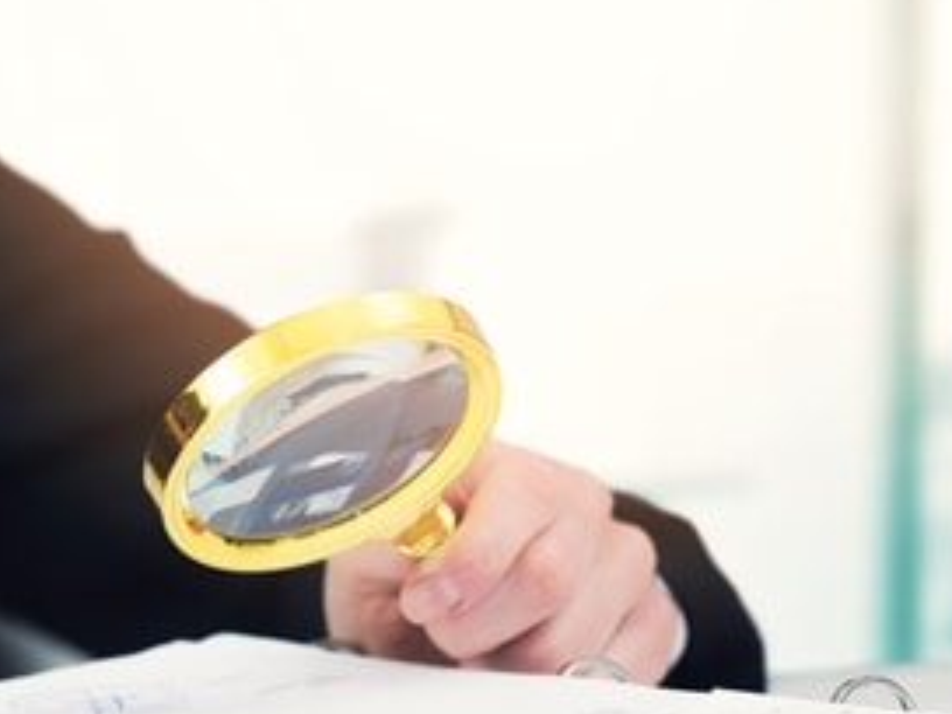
The surface at (502, 505) has a depth from the camera of 1219mm.
The estimated distance from the surface at (502, 505) to the magnifying glass at pixel (327, 435) is 90mm.
In camera coordinates, the magnifying glass at pixel (327, 435) has a depth of 1146mm.
